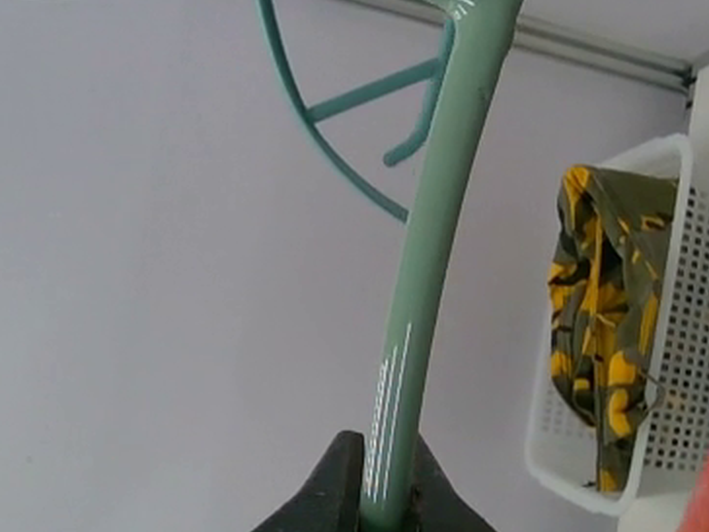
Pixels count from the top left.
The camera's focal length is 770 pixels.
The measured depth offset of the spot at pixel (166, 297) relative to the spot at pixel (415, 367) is 731 mm.
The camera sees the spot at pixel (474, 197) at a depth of 900 mm.
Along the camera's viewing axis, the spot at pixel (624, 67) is 920 mm out.
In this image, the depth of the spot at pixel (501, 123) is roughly 911 mm.
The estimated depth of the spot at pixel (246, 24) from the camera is 868 mm.
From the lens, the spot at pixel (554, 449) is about 840 mm away.
